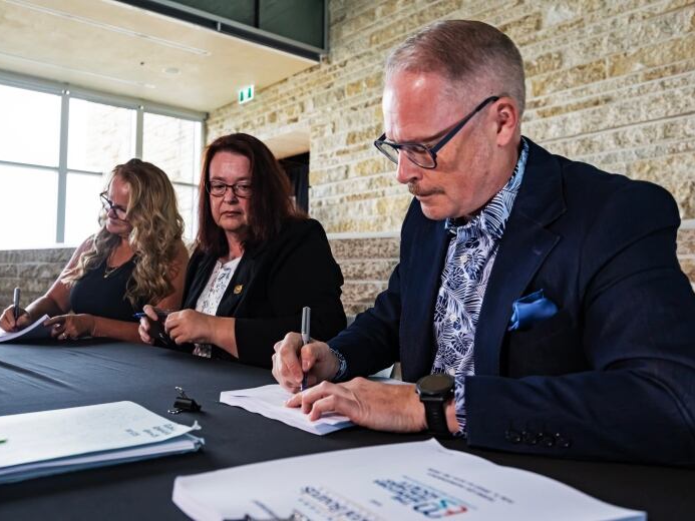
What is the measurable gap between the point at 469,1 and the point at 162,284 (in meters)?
4.29

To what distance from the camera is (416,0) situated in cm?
587

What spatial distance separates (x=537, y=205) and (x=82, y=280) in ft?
6.76

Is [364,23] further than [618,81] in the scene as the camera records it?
Yes

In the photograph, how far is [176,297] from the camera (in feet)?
7.79

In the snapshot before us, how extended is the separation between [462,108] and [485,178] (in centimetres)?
15

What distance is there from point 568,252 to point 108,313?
1.96m

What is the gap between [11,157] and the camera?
7856 millimetres

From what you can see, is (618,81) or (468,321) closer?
(468,321)

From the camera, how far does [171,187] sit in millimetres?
2626

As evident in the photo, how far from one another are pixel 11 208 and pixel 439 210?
8240mm

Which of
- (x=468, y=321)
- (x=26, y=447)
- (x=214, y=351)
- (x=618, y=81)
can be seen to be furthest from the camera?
(x=618, y=81)

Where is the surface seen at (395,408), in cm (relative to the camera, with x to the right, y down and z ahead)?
(7, 22, 88)

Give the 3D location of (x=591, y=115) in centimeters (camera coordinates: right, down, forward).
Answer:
(184, -109, 453)

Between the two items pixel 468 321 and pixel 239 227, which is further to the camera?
pixel 239 227

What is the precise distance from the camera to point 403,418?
0.87 meters

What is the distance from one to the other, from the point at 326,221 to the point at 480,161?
19.1 ft

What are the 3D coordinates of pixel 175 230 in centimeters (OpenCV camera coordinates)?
(-75, -13, 255)

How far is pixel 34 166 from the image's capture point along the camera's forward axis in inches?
317

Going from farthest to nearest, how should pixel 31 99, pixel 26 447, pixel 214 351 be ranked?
pixel 31 99 > pixel 214 351 > pixel 26 447

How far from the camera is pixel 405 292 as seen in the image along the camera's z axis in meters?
1.37

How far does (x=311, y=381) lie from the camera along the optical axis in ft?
3.85

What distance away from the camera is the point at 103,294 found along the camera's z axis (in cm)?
243
